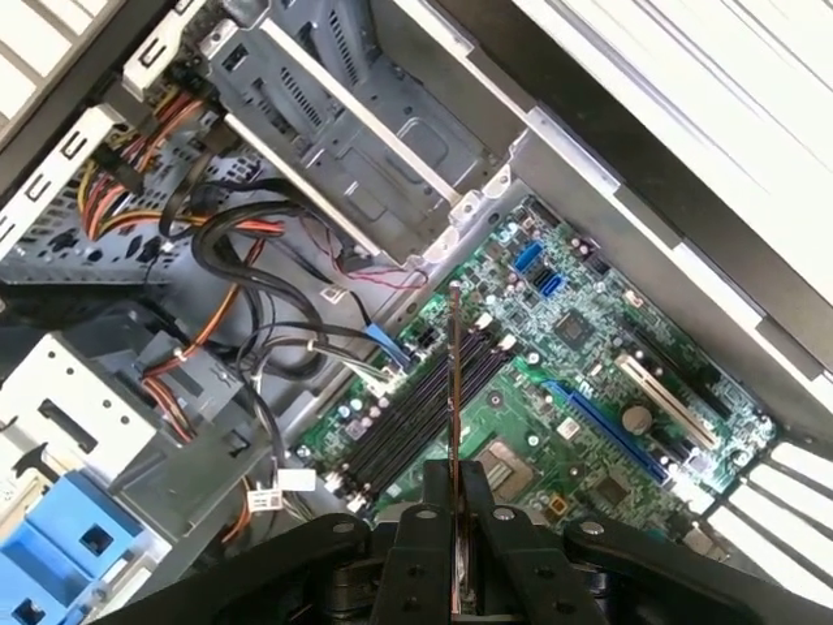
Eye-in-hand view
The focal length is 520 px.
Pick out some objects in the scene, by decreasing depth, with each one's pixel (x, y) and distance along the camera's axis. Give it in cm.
black cable: [307, 266]; 35.9 cm
green motherboard: [583, 397]; 34.6 cm
orange wire: [257, 249]; 34.6 cm
black cable: [253, 300]; 32.9 cm
black cable: [255, 397]; 32.4 cm
black cable: [168, 322]; 32.1 cm
black cable: [331, 330]; 31.5 cm
black cable: [271, 345]; 31.3 cm
orange wire: [128, 219]; 27.1 cm
black cable: [281, 186]; 26.1 cm
black cable: [204, 242]; 25.2 cm
black cable: [175, 205]; 23.0 cm
blue plastic bracket: [50, 565]; 21.6 cm
orange wire: [103, 206]; 21.5 cm
orange wire: [190, 108]; 21.4 cm

